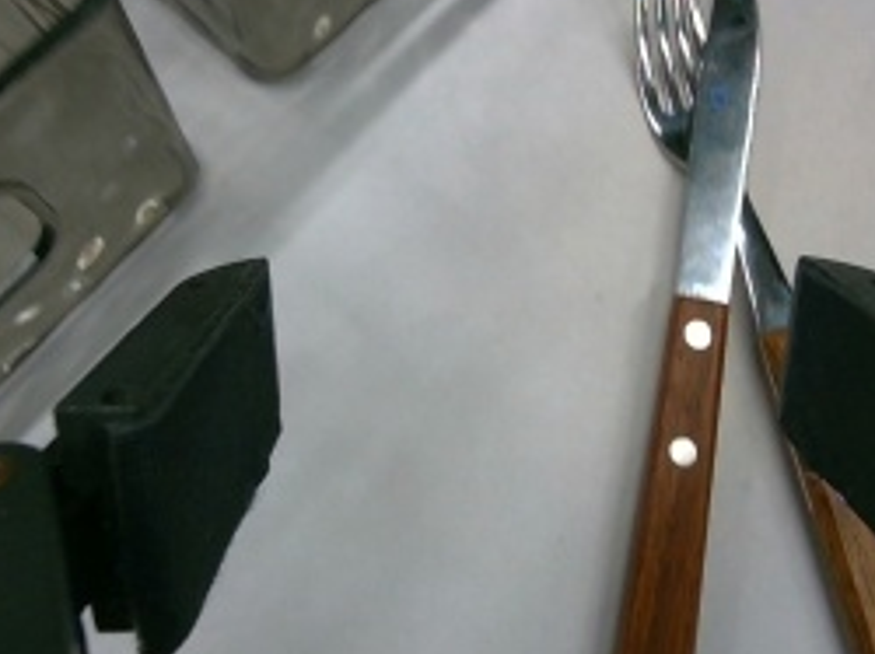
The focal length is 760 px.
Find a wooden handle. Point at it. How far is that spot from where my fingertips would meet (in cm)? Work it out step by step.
Where the fingertips would meet: at (533, 302), depth ≈ 11.4 cm
Wooden handle: at (663, 592), depth ≈ 16.0 cm
Ahead = object depth - fingertip depth = 16.0 - 11.4 = 4.6 cm
Right of the fingertips ≈ 3.2 cm
Down from the fingertips ≈ 6.5 cm
Total distance = √(ahead² + right² + down²) = √(4.6² + 3.2² + 6.5²) = 8.6 cm
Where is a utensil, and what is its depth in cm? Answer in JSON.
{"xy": [869, 585], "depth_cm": 16.5}
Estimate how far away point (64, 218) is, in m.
0.143
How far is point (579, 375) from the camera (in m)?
0.183
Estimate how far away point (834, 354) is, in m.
0.088
